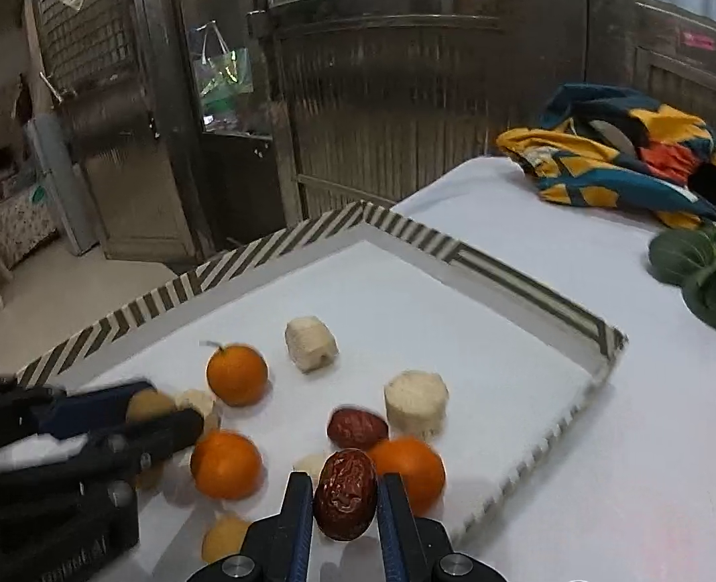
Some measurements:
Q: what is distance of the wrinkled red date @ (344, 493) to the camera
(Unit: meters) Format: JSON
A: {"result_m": 0.108}
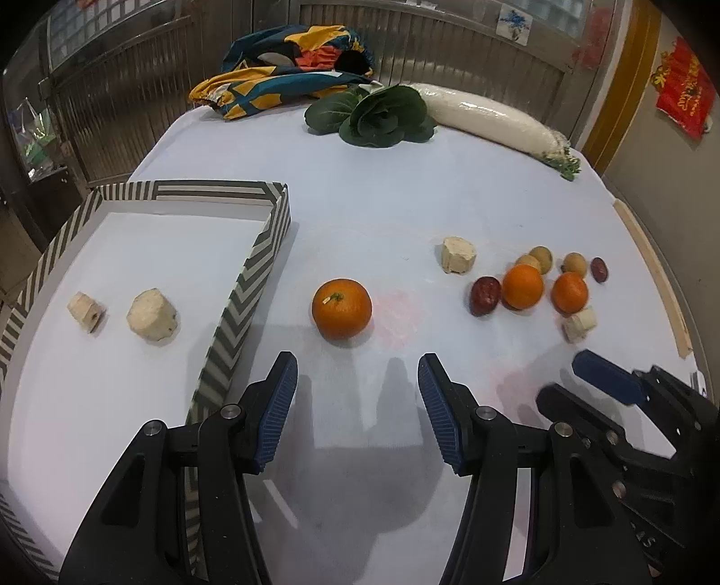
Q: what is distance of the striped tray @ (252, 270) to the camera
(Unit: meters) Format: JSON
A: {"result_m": 0.145}
